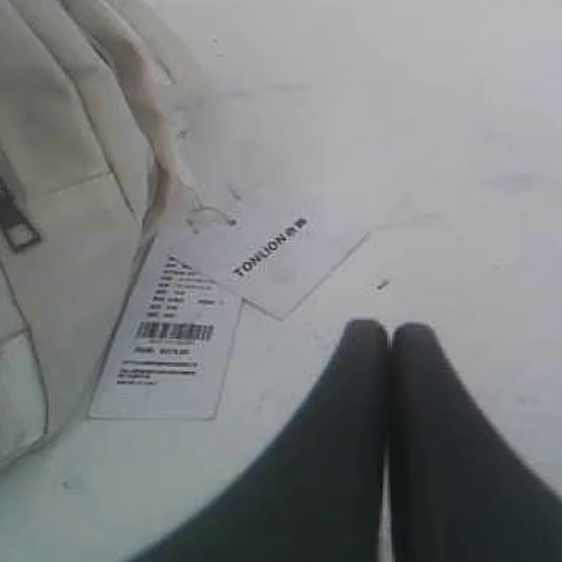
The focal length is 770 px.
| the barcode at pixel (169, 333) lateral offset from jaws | 9.2 centimetres to the left |
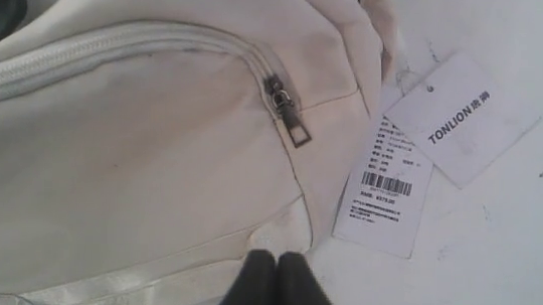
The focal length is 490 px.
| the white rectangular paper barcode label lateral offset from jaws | 7.0 centimetres to the right |
